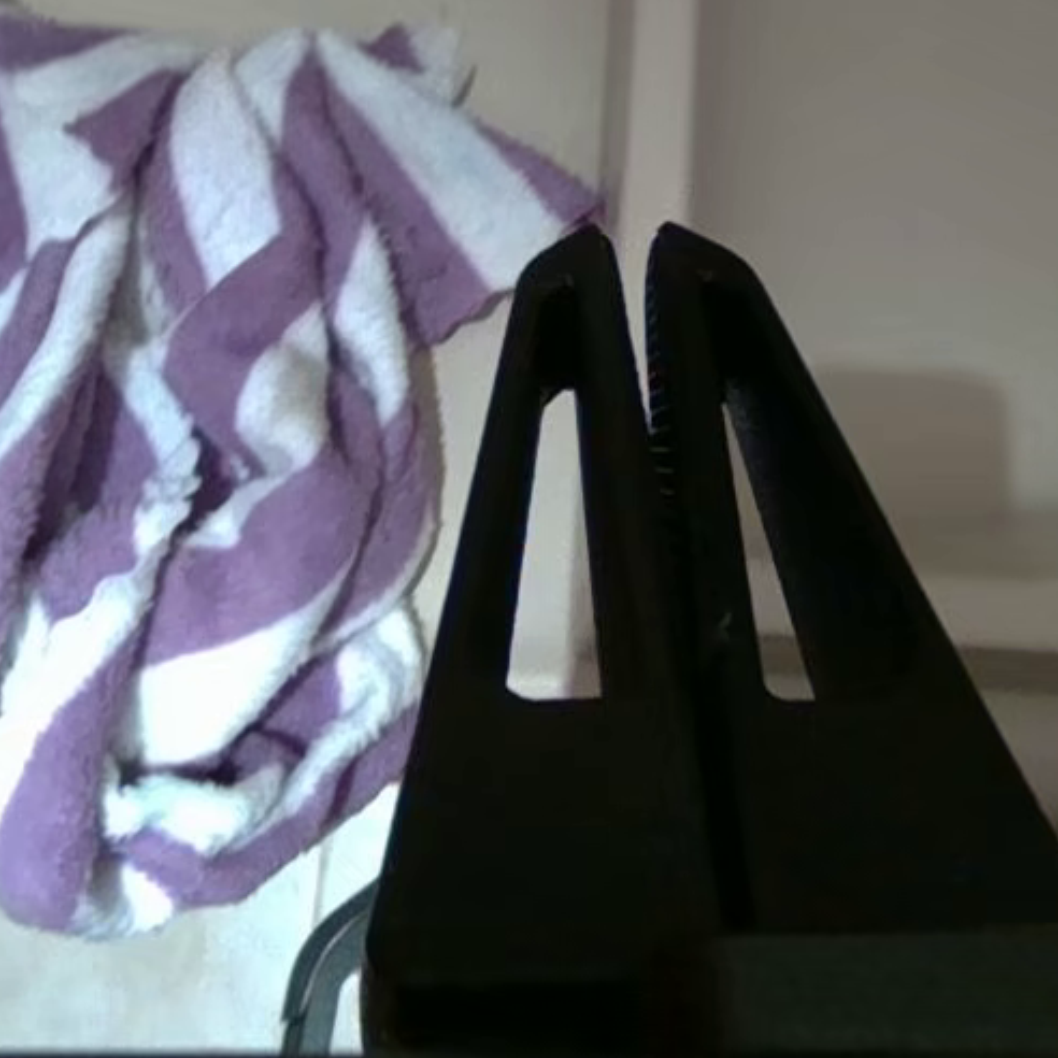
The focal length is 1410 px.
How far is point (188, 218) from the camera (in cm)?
34.9
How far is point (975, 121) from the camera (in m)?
0.44
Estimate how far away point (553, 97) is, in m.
0.40
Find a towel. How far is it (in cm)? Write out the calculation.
Location: (140, 448)
Opposite edges: (149, 927), (206, 45)
Size in pixels = sqrt((206 - 149)**2 + (927 - 45)**2) = 884 px
Physical size ~ 21.4 cm
Distance = focal length * physical size / size in pixels = 1410 * 21.4 / 884 = 34.1 cm
